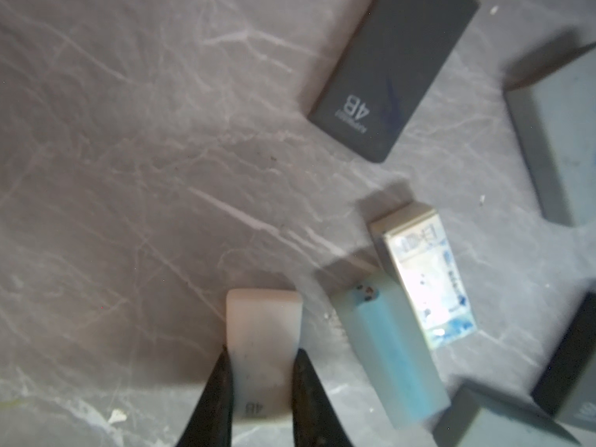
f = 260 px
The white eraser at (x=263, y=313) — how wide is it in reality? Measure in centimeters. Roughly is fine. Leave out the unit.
2
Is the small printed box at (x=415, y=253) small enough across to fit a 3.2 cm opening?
yes
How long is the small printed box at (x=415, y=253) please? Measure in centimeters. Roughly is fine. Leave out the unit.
4
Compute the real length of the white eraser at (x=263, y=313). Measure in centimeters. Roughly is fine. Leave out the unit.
4
